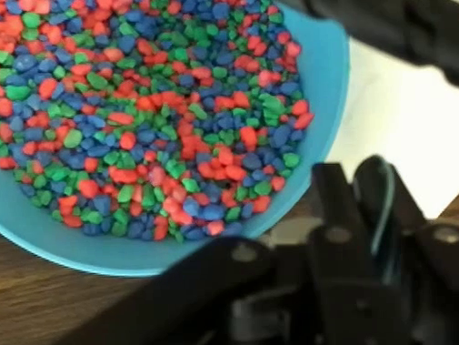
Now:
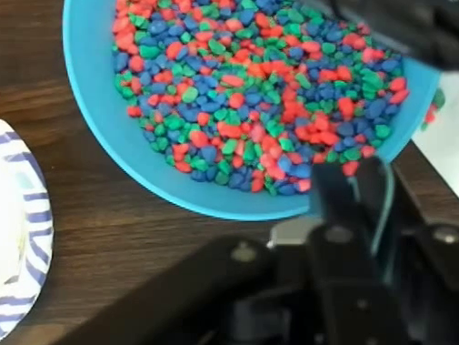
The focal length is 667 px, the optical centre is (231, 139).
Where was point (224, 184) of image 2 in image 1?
[122, 235]
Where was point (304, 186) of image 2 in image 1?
[217, 226]
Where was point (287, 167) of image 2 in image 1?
[194, 210]
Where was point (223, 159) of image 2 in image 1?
[119, 208]
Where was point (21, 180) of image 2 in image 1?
out of view
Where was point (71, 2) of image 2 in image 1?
out of view
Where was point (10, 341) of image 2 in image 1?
out of view
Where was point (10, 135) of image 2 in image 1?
out of view
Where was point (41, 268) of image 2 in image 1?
out of view
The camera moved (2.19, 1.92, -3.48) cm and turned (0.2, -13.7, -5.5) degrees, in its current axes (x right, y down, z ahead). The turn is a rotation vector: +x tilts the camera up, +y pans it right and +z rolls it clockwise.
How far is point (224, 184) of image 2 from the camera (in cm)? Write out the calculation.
Same point in image 1: (122, 235)
Lens distortion: small
With the camera's turn undone = (122, 235) rotated by (-0.2, 13.7, 5.5) degrees = (274, 233)
Parallax in x = 274 - 224 = 50 px
Pixels from centre = 274 - 231 = 43 px
Depth = (focal length · move right - pixels from centre · move ahead) / parallax = (667 · 2.19 - 43 · (-3.48)) / 50 = (1460.73 - (-149.64)) / 50 = 1610.37 / 50 = 32.2 cm
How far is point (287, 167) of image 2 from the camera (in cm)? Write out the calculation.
Same point in image 1: (194, 210)
Lens distortion: small
With the camera's turn undone = (194, 210) rotated by (-0.2, 13.7, 5.5) degrees = (348, 217)
Parallax in x = 348 - 287 = 61 px
Pixels from centre = 348 - 231 = 117 px
Depth = (focal length · move right - pixels from centre · move ahead) / parallax = (667 · 2.19 - 117 · (-3.48)) / 61 = (1460.73 - (-407.16)) / 61 = 1867.89 / 61 = 30.6 cm
